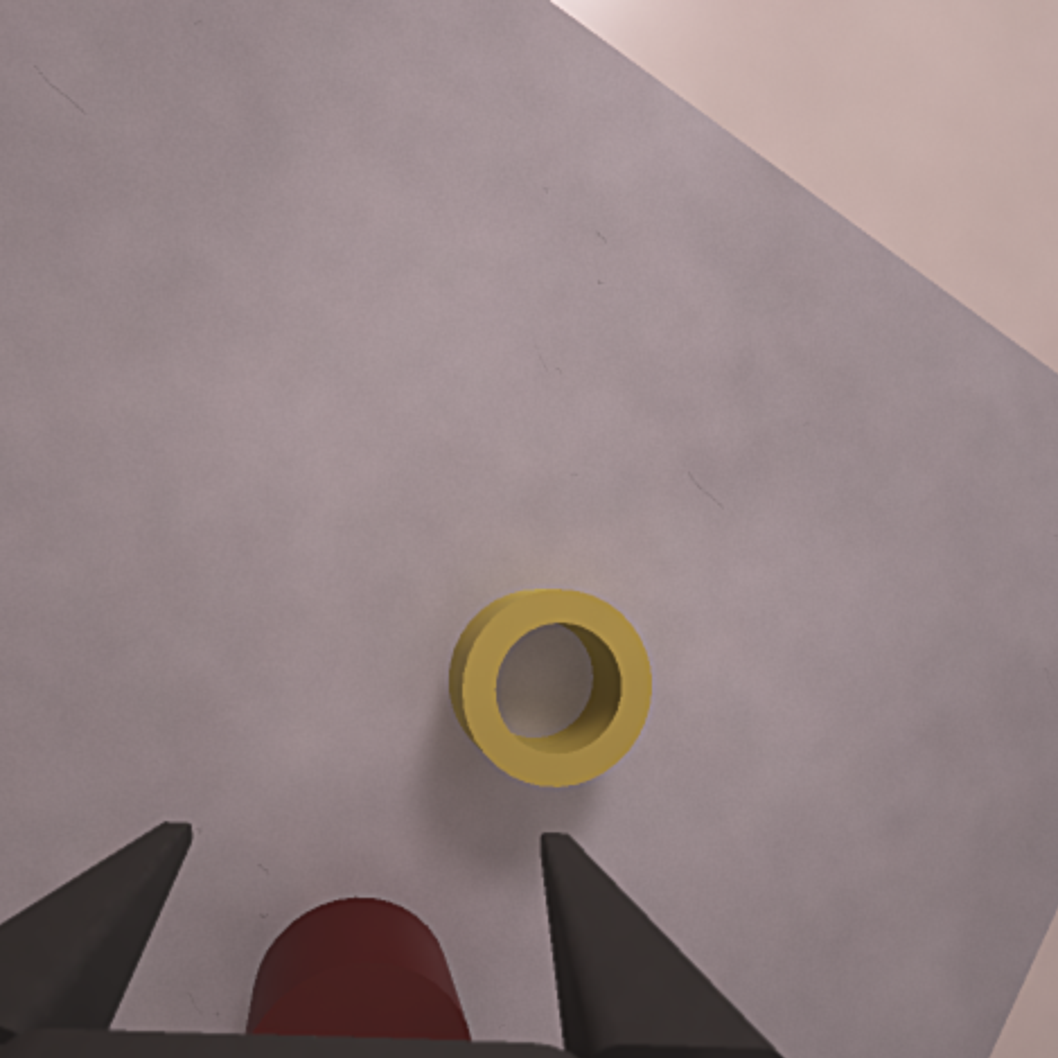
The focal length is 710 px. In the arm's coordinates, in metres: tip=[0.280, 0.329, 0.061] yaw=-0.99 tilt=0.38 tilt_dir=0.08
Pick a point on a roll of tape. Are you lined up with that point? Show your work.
Roll of tape: pixel (605, 702)
Going straight down, the gripper lands at: (353, 760)
Offset right in the picture ~ 0.064 m
Offset up in the picture ~ 0.017 m
Picture right, in the arm's axes = (cos(yaw), sin(yaw)) = (cos(-0.99), sin(-0.99)) = (0.549, -0.836)
Picture up, in the arm's axes = (-sin(yaw), cos(yaw)) = (0.836, 0.549)
Move = offset right * picture right + offset up * picture up = 0.064 * (0.549, -0.836) + 0.017 * (0.836, 0.549) = (0.049, -0.044) m
Goal = tip + move = (0.280, 0.329) + (0.049, -0.044) = (0.329, 0.285) m
Distance to move = sqrt(0.049**2 + (-0.044)**2) = 0.066 m
Lined up (within 0.02 m)? 0.066 >= 0.02, so no
